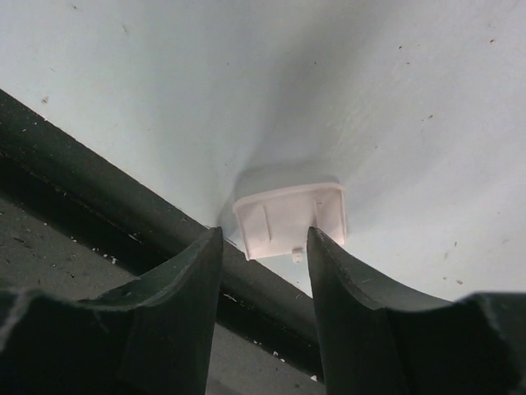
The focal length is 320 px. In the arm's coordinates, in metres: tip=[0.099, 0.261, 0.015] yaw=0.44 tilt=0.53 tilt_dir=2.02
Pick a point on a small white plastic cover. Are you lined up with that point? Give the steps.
Small white plastic cover: pixel (289, 220)
Going straight down, the gripper lands at: (264, 232)
Error right in the image ≈ 0.013 m
Error up in the image ≈ 0.006 m
Image right, in the arm's axes = (cos(yaw), sin(yaw)) = (cos(0.44), sin(0.44)) = (0.905, 0.426)
Image up, in the arm's axes = (-sin(yaw), cos(yaw)) = (-0.426, 0.905)
Move = error right · image right + error up · image up = 0.013 · (0.905, 0.426) + 0.006 · (-0.426, 0.905) = (0.009, 0.011) m
Target = tip + move = (0.099, 0.261) + (0.009, 0.011) = (0.108, 0.272) m
Distance to move = √(0.009² + 0.011²) = 0.014 m
Lined up (within 0.02 m)? 0.014 < 0.02, so yes
